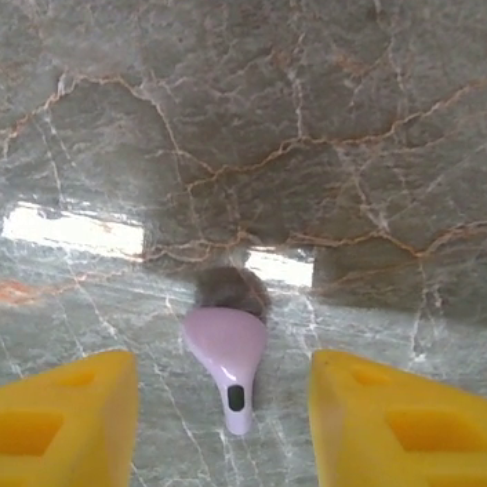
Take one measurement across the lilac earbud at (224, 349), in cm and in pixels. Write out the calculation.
True span ≈ 2.1 cm
Edge pixels: (224, 308), (224, 411)
Apparent span = 411 - 308 = 103 px
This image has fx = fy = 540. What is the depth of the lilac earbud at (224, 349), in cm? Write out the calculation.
Distance = focal length * true span / apparent span = 540 * 2.1 / 103 = 11.0 cm
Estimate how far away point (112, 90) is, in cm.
9.9
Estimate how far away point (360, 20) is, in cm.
8.7
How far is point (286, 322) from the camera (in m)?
0.11
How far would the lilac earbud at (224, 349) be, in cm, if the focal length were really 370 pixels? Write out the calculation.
Distance = focal length * true span / apparent span = 370 * 2.1 / 103 = 7.5 cm
